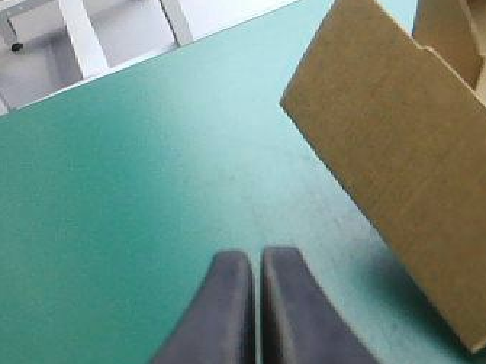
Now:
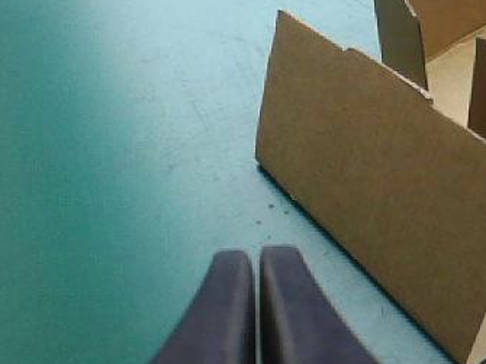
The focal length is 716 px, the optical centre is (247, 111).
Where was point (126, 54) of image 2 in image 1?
[190, 175]
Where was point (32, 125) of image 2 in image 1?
[98, 260]
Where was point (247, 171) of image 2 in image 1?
hidden
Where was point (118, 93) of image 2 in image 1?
[183, 221]
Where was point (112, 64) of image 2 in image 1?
[176, 187]
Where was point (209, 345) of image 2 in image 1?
on the gripper
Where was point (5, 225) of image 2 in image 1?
out of view
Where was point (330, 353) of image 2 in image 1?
on the gripper
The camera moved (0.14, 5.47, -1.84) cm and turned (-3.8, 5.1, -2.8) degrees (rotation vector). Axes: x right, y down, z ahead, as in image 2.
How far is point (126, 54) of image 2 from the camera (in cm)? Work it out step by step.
Same point in image 1: (190, 175)
Lens distortion: small
Without the rotation = (190, 175) rotated by (3.8, -5.1, 2.8) degrees = (124, 123)
Parallax in y = 123 - 54 = 69 px
Pixels from centre = 123 - 111 = 12 px
Depth = (focal length · move down - pixels from centre · move ahead) / parallax = (716 · 5.47 - 12 · (-1.84)) / 69 = (3916.52 - (-22.08)) / 69 = 3938.6 / 69 = 57.1 cm
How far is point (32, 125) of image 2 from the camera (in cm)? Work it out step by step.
Same point in image 1: (98, 260)
Lens distortion: small
Without the rotation = (98, 260) rotated by (3.8, -5.1, 2.8) degrees = (26, 205)
Parallax in y = 205 - 125 = 80 px
Pixels from centre = 205 - 111 = 94 px
Depth = (focal length · move down - pixels from centre · move ahead) / parallax = (716 · 5.47 - 94 · (-1.84)) / 80 = (3916.52 - (-172.96)) / 80 = 4089.48 / 80 = 51.1 cm
